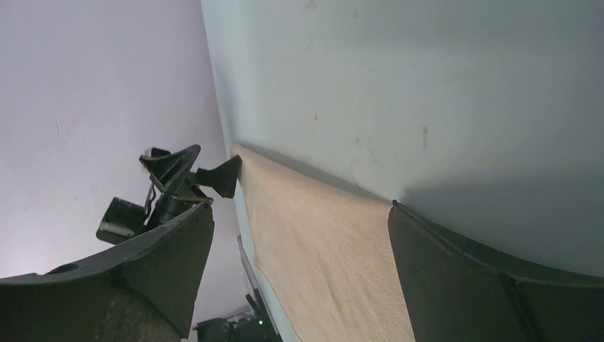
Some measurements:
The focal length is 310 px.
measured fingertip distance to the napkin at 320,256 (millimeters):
128
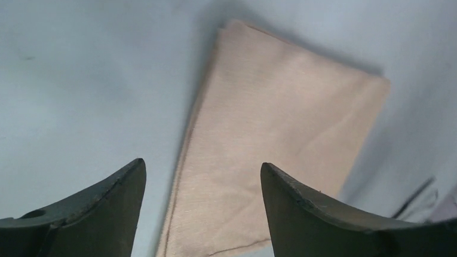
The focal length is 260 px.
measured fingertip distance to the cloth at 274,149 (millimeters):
147
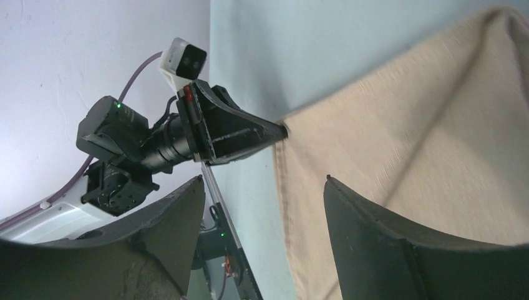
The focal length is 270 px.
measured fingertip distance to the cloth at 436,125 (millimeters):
99
